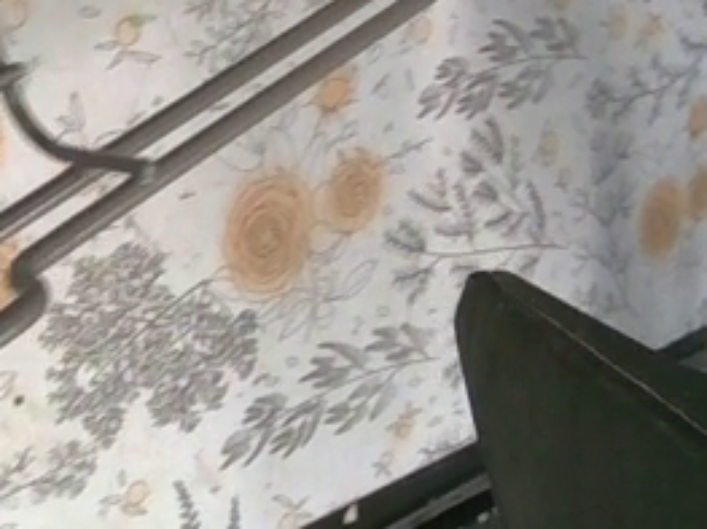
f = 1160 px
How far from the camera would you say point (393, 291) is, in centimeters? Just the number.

43.2

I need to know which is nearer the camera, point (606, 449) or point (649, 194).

point (606, 449)

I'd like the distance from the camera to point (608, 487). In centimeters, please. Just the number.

11.2

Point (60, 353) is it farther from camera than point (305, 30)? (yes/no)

no

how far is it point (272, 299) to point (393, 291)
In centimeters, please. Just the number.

6.3

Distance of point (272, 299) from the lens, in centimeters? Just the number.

38.4

